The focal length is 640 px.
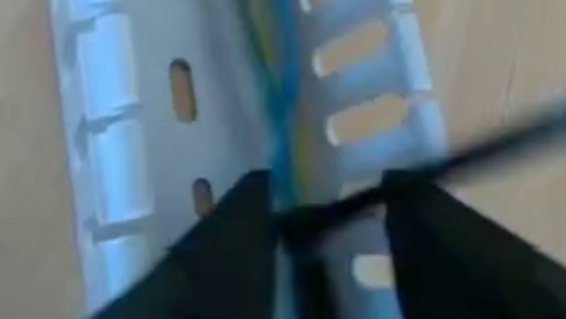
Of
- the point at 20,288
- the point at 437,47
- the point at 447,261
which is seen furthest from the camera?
the point at 437,47

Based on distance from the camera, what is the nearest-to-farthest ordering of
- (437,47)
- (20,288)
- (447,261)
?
(447,261), (20,288), (437,47)

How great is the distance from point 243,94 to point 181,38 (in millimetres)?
16

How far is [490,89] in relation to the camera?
0.17 meters

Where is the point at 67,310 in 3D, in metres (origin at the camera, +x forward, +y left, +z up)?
(0.115, 0.038, -0.027)

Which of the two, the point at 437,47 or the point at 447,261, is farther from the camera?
the point at 437,47

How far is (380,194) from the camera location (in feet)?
0.34

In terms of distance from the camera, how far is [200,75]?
0.396ft

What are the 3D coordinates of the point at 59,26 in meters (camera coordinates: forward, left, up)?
(0.121, 0.043, 0.026)

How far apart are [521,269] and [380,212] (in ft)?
0.12

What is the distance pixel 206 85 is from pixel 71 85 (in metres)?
0.03

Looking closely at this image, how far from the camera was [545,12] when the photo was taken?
0.18 m

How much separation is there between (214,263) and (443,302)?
2.9cm

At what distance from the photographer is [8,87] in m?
0.12

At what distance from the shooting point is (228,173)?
0.398ft

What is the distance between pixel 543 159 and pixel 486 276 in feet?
0.36

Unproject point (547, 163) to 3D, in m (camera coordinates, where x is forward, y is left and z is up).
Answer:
(0.171, -0.071, -0.001)

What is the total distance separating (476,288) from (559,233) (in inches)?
4.33

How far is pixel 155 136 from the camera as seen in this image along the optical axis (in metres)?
0.12

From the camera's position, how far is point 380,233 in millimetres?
105

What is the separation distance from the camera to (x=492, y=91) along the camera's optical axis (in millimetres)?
166

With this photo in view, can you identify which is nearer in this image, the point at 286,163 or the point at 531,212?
the point at 286,163
